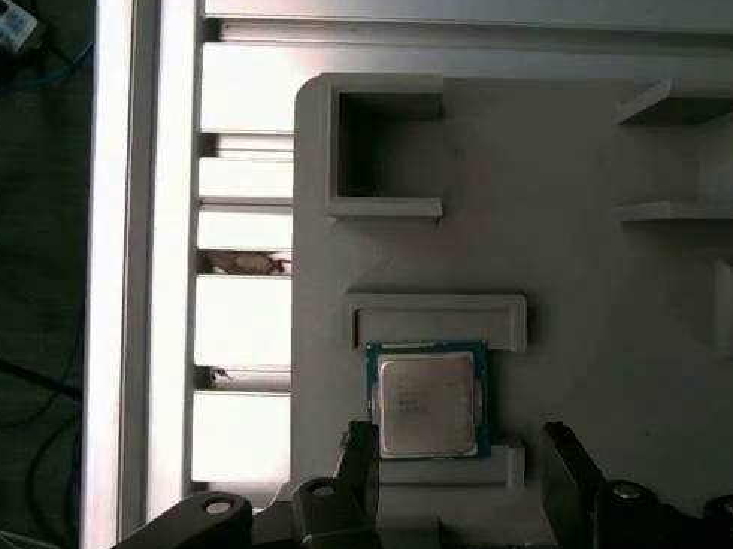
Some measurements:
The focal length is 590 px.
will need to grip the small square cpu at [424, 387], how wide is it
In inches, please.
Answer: around 1.4 in
